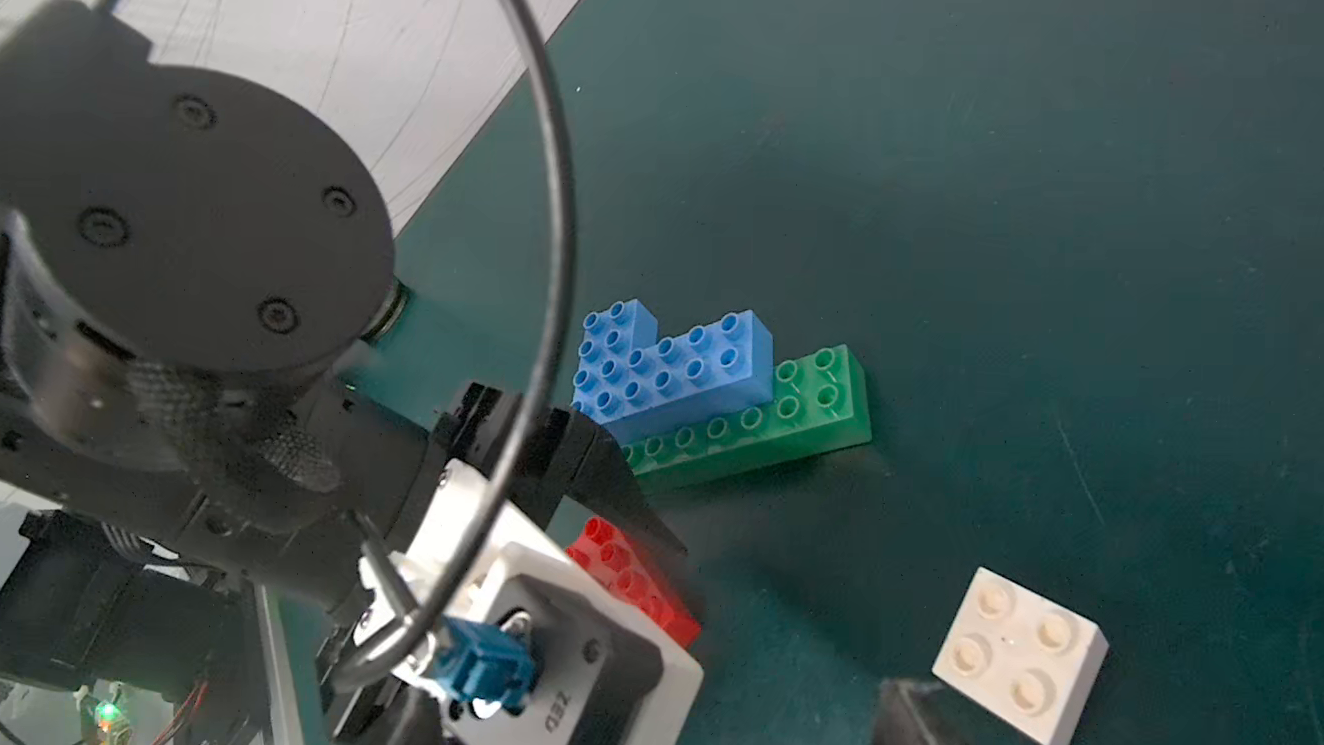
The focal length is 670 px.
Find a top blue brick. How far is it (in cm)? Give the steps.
Position in the image: (648, 388)
Edge pixels: (574, 387), (768, 331)
Size in pixels = √((768 - 574)² + (387 - 331)²) = 202 px
True size ≈ 9.3 cm
Depth = focal length × true size / size in pixels = 670 × 9.3 / 202 = 30.8 cm
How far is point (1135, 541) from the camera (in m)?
0.199
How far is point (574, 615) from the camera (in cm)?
14.1
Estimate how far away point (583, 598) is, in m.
0.150
